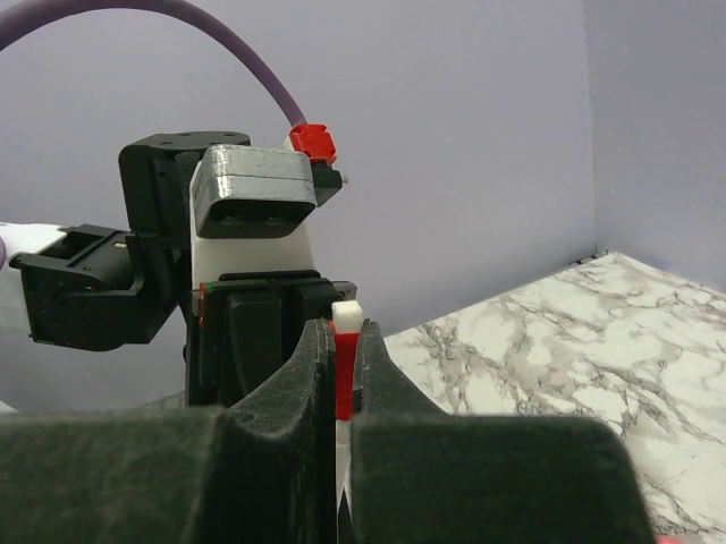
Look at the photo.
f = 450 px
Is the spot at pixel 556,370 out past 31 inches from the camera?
Nope.
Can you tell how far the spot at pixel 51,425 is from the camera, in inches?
1.3
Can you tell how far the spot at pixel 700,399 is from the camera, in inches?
17.8
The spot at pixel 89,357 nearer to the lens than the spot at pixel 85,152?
Nope.
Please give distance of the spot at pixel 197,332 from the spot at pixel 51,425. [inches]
6.8
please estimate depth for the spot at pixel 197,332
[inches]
7.8
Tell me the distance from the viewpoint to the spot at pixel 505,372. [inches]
22.1
